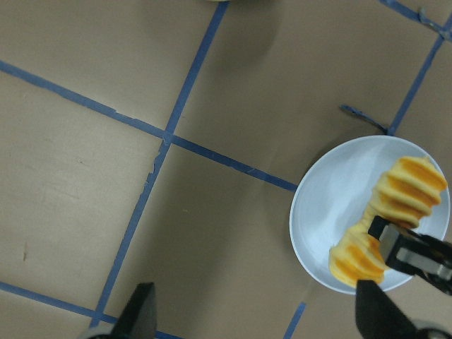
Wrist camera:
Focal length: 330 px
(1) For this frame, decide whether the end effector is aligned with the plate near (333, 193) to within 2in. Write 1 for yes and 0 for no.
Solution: 0
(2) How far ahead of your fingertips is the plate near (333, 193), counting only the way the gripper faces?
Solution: About 25cm, forward only.
